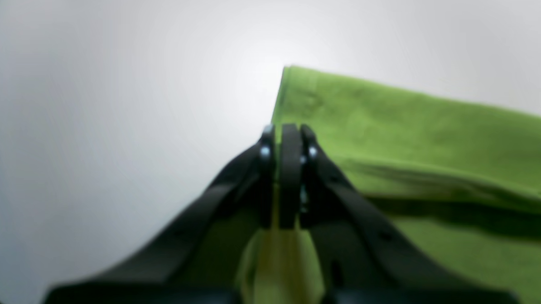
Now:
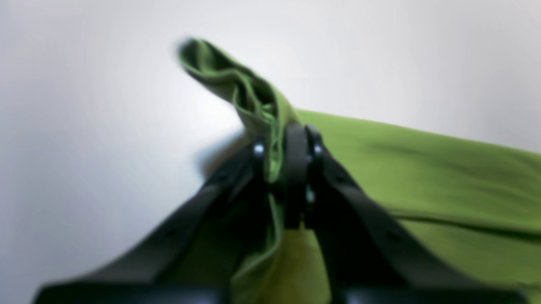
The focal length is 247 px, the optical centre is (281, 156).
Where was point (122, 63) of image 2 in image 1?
[230, 29]
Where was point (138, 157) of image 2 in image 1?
[253, 139]
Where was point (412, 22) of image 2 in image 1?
out of view
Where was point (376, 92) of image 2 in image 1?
out of view
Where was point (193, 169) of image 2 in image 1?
hidden
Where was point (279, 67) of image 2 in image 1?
[415, 37]
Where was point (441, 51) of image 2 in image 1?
out of view
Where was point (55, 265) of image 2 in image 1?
hidden
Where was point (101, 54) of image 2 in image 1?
[208, 18]
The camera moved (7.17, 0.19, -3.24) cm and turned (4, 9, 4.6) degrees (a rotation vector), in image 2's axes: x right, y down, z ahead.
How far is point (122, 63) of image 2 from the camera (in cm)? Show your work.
Match in image 1: (230, 29)
Lens distortion: small
Corrected for the turn = (230, 29) rotated by (-4, -9, -4.6) degrees = (181, 51)
Shift in x = 181 - 122 = 59 px
Pixels from centre = 181 - 281 = -100 px
Depth = (focal length * move right - pixels from centre * move ahead) / shift = (247 * 7.17 - (-100) * (-3.24)) / 59 = (1770.99 - 324) / 59 = 1446.99 / 59 = 24.5 cm
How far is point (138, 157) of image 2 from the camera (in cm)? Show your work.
Match in image 1: (253, 139)
Lens distortion: small
Corrected for the turn = (253, 139) rotated by (-4, -9, -4.6) degrees = (212, 160)
Shift in x = 212 - 138 = 74 px
Pixels from centre = 212 - 281 = -69 px
Depth = (focal length * move right - pixels from centre * move ahead) / shift = (247 * 7.17 - (-69) * (-3.24)) / 74 = (1770.99 - 223.56) / 74 = 1547.43 / 74 = 20.9 cm
